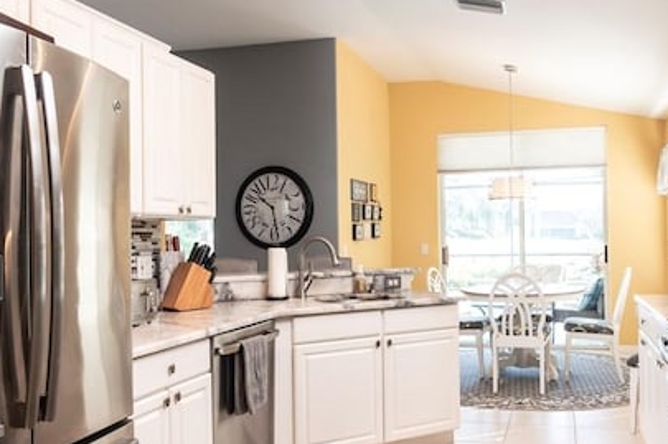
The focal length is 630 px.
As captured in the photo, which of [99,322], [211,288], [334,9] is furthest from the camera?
[334,9]

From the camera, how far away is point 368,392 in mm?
3446

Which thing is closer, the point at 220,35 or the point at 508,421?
the point at 508,421

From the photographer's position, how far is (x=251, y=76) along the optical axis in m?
5.79

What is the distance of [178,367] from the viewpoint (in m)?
2.48

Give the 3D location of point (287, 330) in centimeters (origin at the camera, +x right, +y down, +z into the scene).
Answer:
(-23, 56, 328)

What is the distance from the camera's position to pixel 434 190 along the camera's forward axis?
711 centimetres

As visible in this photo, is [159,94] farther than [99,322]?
Yes

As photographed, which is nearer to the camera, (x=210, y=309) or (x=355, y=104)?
(x=210, y=309)

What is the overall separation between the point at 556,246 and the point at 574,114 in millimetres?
1450

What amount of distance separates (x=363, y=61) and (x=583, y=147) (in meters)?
2.55

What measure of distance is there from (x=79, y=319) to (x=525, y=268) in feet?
18.4

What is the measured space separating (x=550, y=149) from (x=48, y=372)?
617 centimetres

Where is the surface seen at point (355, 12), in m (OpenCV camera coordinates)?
(0.17, -1.59, 4.84)

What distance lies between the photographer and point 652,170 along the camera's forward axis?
6518 millimetres

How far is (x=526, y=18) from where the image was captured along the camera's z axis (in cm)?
423

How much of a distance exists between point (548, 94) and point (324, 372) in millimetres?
4486

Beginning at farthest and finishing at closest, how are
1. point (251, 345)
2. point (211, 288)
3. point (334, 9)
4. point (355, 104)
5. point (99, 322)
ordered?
point (355, 104) → point (334, 9) → point (211, 288) → point (251, 345) → point (99, 322)

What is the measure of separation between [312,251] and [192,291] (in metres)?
2.21

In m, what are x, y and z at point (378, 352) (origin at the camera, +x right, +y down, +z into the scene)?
(0.25, 0.72, 3.48)

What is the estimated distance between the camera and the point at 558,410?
4.38 m

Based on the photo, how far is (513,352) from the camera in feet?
18.7

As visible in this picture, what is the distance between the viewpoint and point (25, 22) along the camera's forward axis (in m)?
2.28
